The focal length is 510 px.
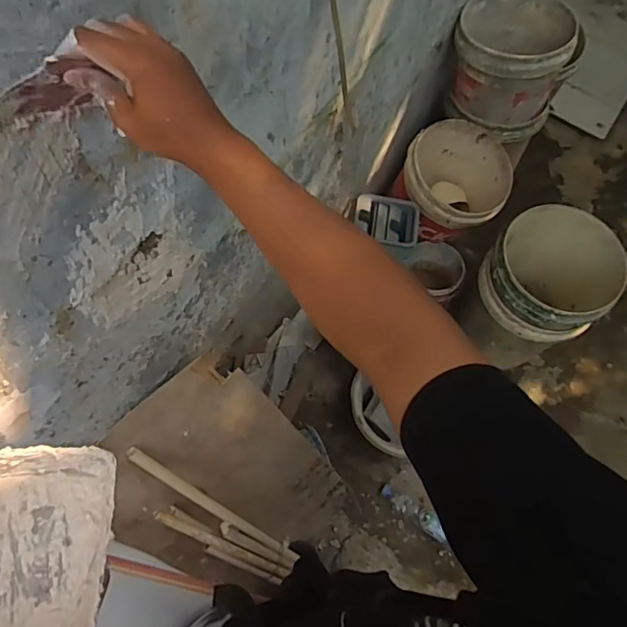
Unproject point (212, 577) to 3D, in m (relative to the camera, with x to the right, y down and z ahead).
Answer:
(-0.246, 0.644, 1.245)

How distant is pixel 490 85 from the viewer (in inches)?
58.70

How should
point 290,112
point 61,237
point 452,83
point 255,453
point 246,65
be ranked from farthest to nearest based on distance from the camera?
point 452,83
point 255,453
point 290,112
point 246,65
point 61,237

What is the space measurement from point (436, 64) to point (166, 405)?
1292mm

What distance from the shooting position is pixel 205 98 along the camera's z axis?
423mm

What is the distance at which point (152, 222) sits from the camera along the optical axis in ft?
2.312

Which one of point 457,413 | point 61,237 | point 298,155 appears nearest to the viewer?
point 457,413

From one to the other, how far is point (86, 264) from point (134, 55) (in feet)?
1.014

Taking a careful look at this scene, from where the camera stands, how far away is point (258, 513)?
1.294 m

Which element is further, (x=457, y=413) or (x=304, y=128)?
(x=304, y=128)

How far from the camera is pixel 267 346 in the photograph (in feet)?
4.890

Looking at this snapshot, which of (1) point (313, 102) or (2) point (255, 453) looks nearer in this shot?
(1) point (313, 102)

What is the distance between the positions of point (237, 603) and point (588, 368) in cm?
158.3

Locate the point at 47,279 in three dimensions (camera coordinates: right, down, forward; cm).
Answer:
(-30.0, -3.9, 58.5)

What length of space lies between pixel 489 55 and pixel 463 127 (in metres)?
0.264

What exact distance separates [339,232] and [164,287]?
51.0 cm

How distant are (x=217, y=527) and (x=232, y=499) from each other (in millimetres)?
129

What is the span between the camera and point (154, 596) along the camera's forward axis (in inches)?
49.55

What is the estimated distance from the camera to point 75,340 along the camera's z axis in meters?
0.698

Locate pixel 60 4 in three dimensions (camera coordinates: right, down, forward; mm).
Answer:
(-205, -250, 419)

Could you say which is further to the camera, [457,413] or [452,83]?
[452,83]

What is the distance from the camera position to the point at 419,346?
35.7 centimetres

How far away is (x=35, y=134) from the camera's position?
0.467 m
